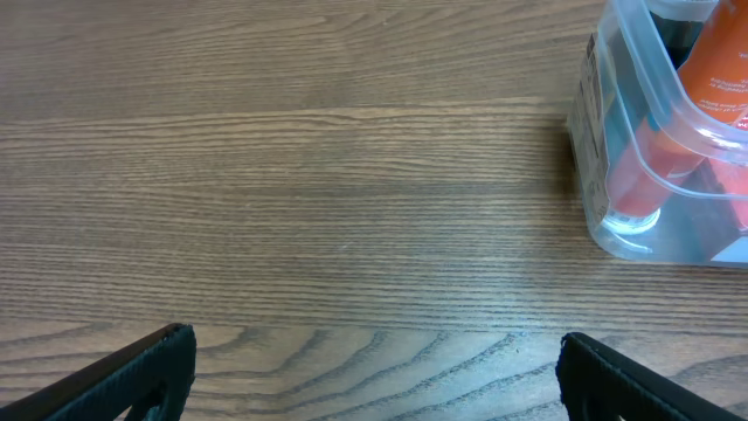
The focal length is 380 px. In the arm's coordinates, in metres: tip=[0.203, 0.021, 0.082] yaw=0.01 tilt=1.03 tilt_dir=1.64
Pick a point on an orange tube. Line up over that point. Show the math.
Orange tube: pixel (713, 71)
Where the gripper would land: (390, 395)
Error right in the picture ≈ 0.114 m
Error up in the picture ≈ 0.085 m
Picture right, in the arm's axes = (cos(yaw), sin(yaw)) = (cos(0.01), sin(0.01)) = (1.000, 0.010)
Picture up, in the arm's axes = (-sin(yaw), cos(yaw)) = (-0.010, 1.000)
Move = error right · picture right + error up · picture up = 0.114 · (1.000, 0.010) + 0.085 · (-0.010, 1.000) = (0.113, 0.086) m
Goal = tip + move = (0.203, 0.021) + (0.113, 0.086) = (0.316, 0.107) m
Distance to move = √(0.113² + 0.086²) = 0.142 m
Lined up already (within 0.02 m)? 0.142 ≥ 0.02, so no
